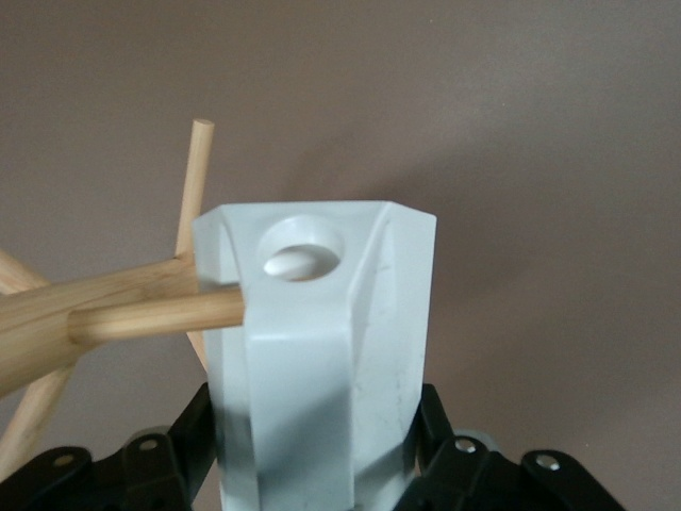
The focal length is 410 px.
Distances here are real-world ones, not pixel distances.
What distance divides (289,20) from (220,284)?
326mm

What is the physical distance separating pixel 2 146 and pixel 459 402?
471 millimetres

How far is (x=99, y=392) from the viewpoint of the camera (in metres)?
0.373

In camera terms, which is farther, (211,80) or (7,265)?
(211,80)

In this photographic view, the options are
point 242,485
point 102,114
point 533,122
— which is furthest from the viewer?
point 533,122

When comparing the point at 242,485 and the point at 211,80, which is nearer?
the point at 242,485

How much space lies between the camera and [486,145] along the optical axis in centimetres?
38.0

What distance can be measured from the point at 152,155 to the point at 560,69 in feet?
1.244

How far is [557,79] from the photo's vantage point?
38.0cm

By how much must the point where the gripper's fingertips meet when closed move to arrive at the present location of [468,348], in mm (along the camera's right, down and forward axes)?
(129, 22, 229)

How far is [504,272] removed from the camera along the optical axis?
0.390m

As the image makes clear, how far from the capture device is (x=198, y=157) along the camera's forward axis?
19.9 cm

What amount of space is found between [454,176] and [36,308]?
34.1 cm

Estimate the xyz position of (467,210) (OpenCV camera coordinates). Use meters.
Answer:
(0.115, -0.046, 0.383)

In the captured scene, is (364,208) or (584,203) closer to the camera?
(364,208)

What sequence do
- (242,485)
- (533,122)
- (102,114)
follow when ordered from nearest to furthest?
(242,485)
(102,114)
(533,122)

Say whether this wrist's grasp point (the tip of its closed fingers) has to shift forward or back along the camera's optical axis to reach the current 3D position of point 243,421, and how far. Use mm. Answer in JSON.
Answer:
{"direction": "back", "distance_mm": 50}

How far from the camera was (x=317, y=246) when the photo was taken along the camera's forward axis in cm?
11.9

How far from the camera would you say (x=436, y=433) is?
121 mm

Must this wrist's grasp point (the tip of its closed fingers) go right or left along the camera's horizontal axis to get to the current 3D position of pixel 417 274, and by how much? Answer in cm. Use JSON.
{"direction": "right", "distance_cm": 3.3}

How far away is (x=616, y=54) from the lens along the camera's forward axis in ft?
1.251

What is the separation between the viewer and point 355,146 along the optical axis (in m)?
0.372

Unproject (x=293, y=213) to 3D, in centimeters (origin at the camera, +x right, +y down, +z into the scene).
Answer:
(-1.5, -1.4, 12.0)

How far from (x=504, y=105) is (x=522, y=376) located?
25.7 centimetres

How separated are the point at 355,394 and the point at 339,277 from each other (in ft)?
0.113

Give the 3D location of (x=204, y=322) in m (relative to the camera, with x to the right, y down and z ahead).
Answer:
(-0.036, 0.016, 0.108)

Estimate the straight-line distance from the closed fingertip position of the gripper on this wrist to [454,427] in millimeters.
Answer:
280
